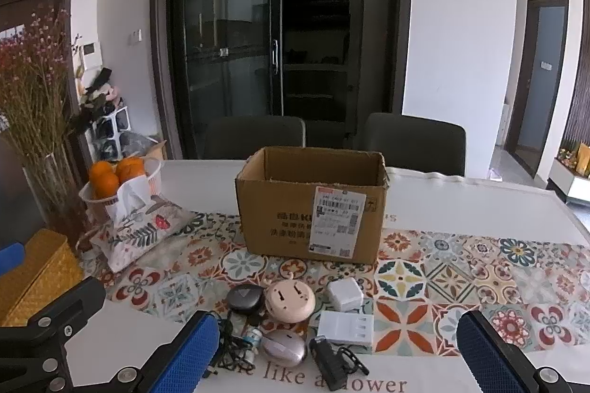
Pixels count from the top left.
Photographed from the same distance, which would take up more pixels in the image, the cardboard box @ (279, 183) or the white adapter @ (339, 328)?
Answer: the cardboard box
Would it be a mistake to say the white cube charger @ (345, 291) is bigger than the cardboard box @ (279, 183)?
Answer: yes
